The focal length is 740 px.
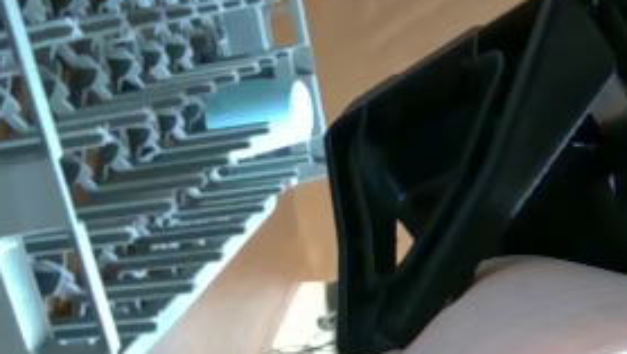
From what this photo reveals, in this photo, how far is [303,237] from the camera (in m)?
1.04

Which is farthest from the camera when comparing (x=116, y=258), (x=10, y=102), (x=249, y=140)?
(x=249, y=140)

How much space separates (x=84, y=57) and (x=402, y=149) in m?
0.40

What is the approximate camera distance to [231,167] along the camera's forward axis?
0.71 metres

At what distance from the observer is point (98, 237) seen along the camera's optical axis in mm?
445

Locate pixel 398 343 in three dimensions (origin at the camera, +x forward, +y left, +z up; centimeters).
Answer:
(11.0, -1.3, -2.6)

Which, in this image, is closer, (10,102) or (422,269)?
(422,269)

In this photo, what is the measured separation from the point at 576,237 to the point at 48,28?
398mm

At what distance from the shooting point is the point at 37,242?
341mm

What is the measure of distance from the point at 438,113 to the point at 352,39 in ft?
2.50

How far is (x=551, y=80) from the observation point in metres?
0.13

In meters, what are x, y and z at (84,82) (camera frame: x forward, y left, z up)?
(0.510, 0.154, 0.063)

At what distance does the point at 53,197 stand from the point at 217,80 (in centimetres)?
36.7

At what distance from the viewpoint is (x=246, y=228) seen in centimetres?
62.8

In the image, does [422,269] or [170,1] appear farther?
[170,1]

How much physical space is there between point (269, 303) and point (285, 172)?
20.5 cm

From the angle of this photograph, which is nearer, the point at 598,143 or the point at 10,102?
the point at 598,143

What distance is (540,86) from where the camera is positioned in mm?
125

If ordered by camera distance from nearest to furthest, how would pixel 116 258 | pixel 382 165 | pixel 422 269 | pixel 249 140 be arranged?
pixel 422 269 < pixel 382 165 < pixel 116 258 < pixel 249 140

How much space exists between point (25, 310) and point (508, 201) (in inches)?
11.53

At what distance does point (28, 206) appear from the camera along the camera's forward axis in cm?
33.0

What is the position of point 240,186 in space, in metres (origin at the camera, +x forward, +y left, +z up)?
(0.691, 0.068, -0.010)

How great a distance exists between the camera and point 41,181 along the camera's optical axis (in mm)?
326
